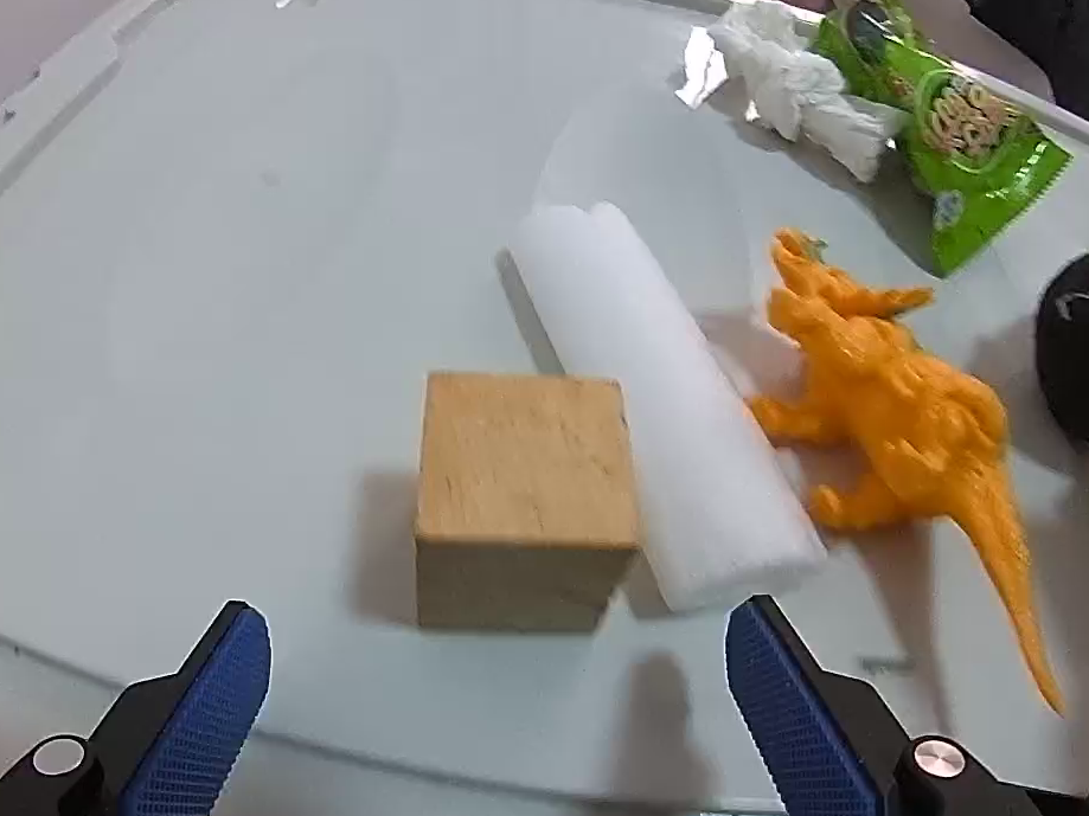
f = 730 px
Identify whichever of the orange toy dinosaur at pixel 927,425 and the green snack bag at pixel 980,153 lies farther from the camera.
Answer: The green snack bag is the farther one.
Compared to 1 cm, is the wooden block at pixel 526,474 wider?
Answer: yep
